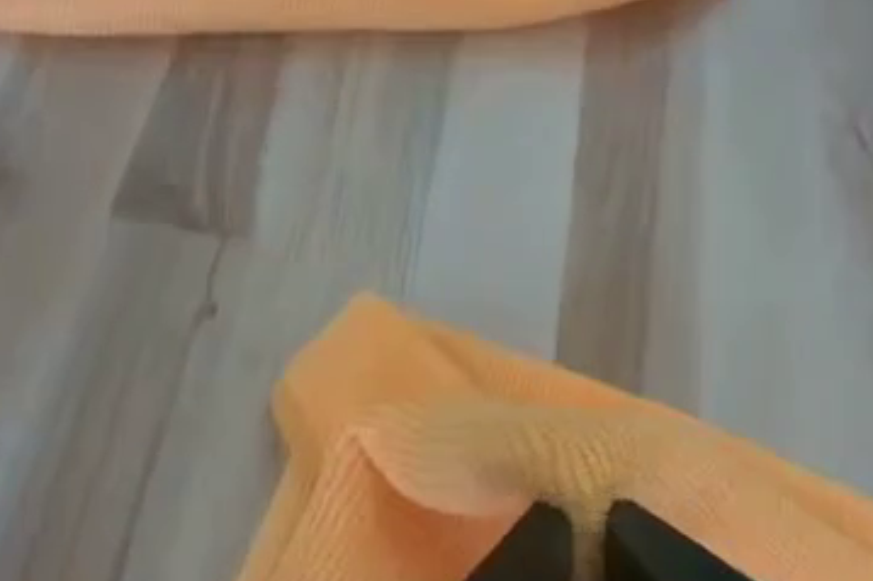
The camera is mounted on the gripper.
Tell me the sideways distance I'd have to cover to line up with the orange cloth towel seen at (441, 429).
0.9 inches left.

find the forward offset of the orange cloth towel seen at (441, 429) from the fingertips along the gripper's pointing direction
1.8 inches.

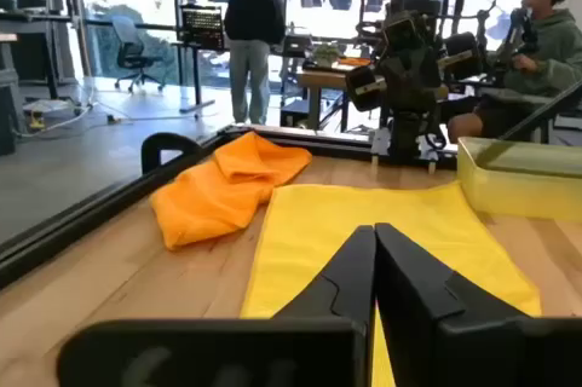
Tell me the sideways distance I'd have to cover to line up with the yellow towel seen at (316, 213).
1.5 inches left.

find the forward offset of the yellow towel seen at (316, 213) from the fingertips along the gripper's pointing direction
15.1 inches.

